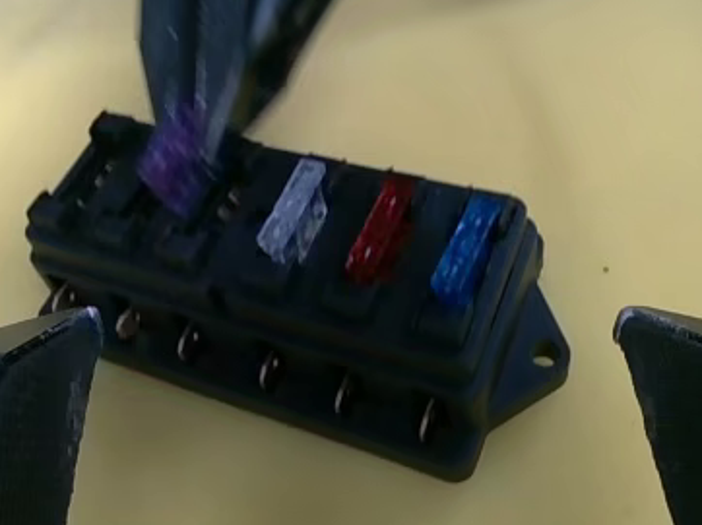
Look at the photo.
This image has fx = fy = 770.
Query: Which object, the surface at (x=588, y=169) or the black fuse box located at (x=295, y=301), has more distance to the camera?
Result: the surface at (x=588, y=169)
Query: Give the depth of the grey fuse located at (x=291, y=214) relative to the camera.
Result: roughly 13.6cm
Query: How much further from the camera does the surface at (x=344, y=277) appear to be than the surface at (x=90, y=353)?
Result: roughly 3.6cm
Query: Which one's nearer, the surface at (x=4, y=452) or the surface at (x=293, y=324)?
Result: the surface at (x=4, y=452)
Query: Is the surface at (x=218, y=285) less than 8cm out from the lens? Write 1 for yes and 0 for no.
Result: 0
